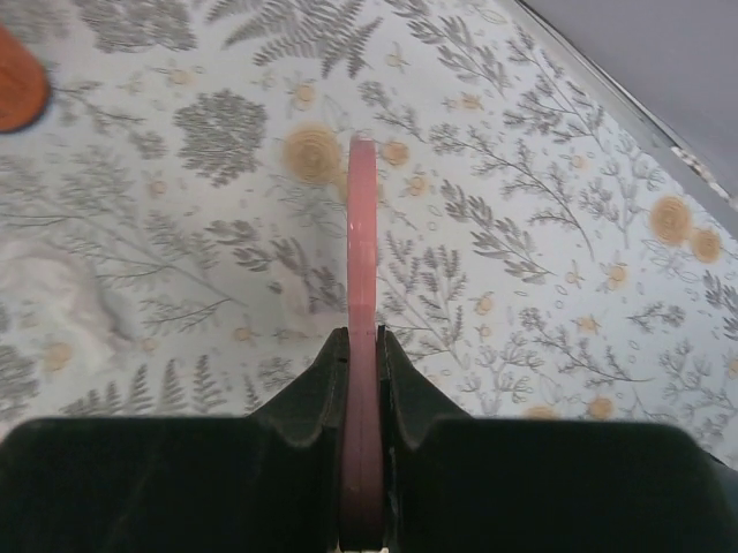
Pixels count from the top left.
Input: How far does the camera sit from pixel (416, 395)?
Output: 8.9 cm.
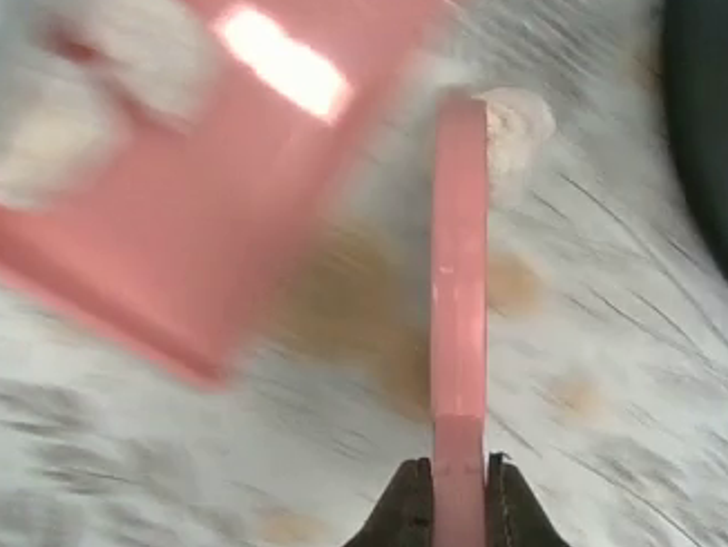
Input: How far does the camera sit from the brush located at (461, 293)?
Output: 14.7 cm.
